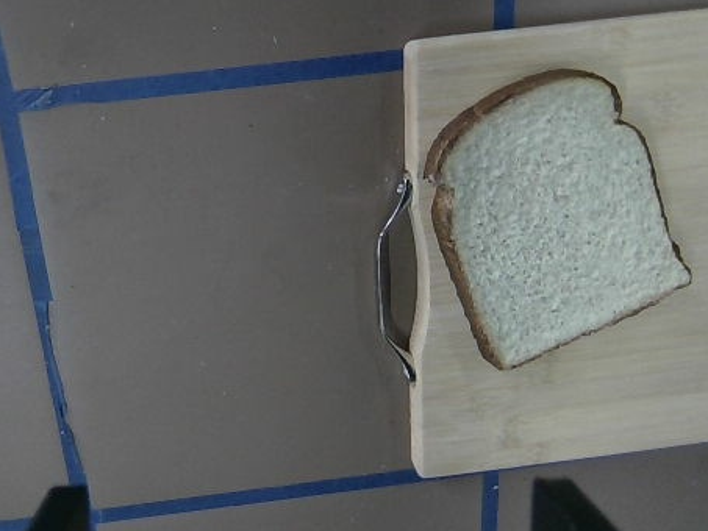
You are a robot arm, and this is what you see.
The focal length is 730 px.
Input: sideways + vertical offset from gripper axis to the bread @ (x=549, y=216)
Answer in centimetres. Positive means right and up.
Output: [13.0, 4.6]
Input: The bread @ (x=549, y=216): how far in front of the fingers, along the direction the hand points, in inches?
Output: 7.7
